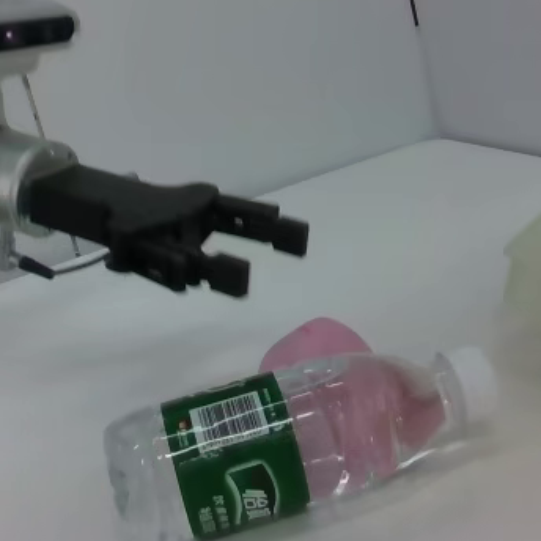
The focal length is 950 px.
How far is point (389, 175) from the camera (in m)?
0.94
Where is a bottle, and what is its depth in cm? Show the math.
Location: (235, 458)
Edge pixels: (114, 492), (493, 384)
Apparent span = sqrt((493 - 114)^2 + (492 - 384)^2) = 394 px
Physical span: about 17.2 cm
Distance from the camera = focal length * physical span / apparent span = 950 * 17.2 / 394 = 41.5 cm
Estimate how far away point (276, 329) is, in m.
0.63
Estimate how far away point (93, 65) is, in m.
0.91
